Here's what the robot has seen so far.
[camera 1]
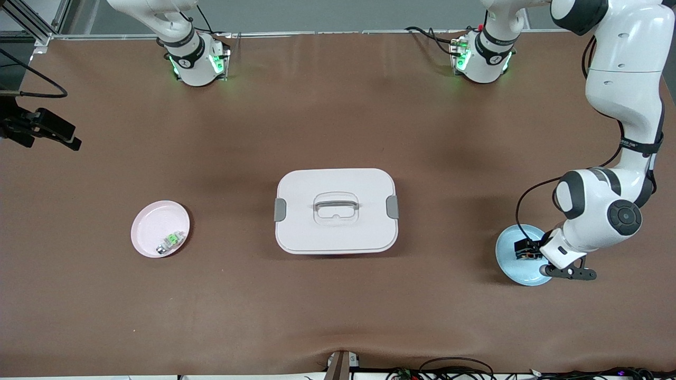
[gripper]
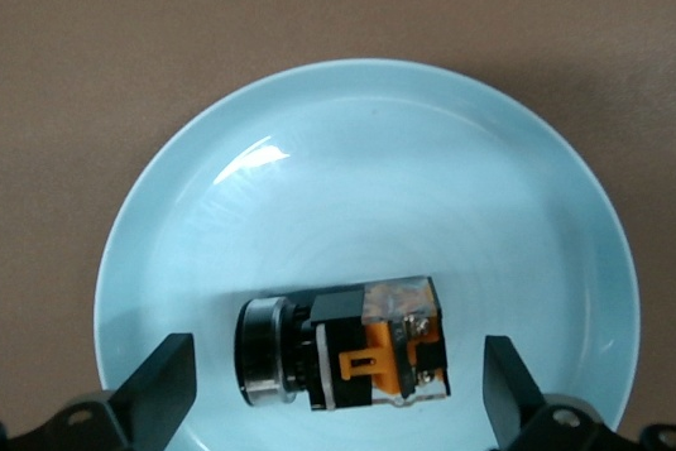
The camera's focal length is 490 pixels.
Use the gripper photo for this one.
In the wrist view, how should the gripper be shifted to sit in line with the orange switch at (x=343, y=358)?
right by 0.002 m / up by 0.008 m
